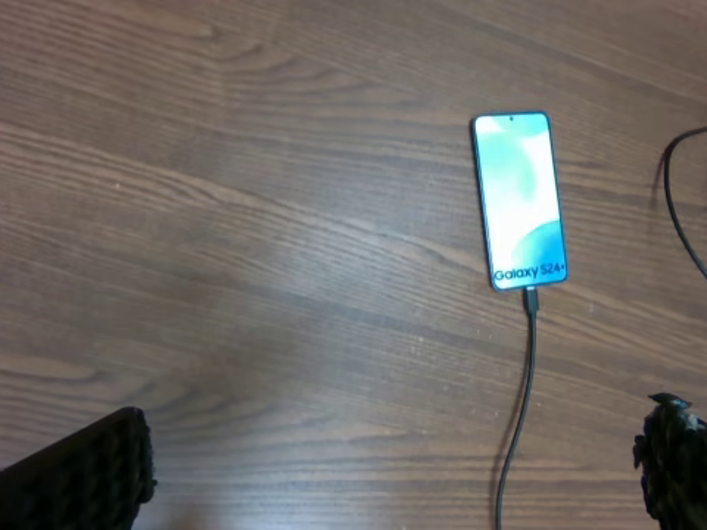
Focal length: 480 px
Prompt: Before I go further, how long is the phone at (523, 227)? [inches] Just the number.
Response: 6.2

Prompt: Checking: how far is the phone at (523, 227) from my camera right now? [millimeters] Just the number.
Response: 430

